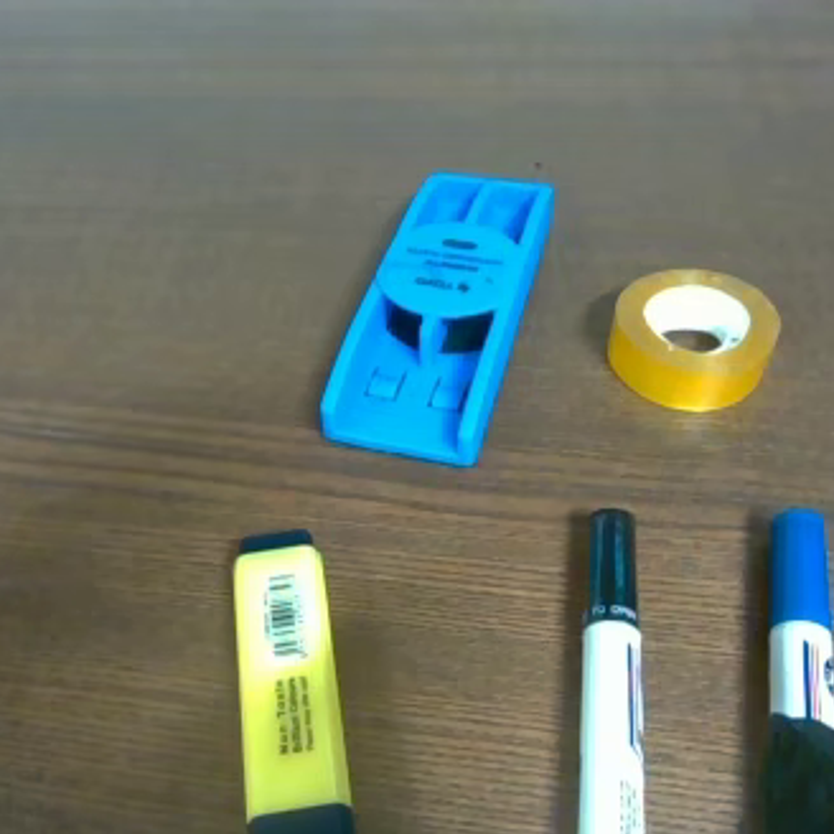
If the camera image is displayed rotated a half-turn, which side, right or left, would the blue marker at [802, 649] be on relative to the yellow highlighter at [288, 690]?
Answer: left
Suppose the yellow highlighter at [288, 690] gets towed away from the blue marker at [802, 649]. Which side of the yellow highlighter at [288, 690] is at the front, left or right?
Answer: left
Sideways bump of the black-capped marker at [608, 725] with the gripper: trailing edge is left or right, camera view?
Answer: left
